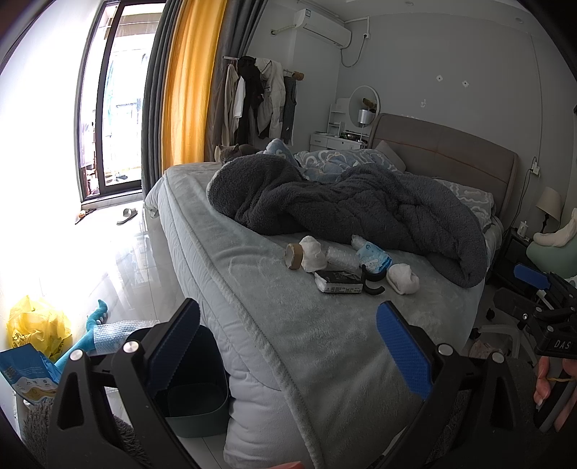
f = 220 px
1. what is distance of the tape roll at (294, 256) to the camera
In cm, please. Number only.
38
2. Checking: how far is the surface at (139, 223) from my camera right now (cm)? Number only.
140
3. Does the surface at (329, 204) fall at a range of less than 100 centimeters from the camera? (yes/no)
yes
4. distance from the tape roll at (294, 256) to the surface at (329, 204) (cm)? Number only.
22
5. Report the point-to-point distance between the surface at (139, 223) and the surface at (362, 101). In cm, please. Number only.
268
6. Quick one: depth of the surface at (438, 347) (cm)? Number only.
6
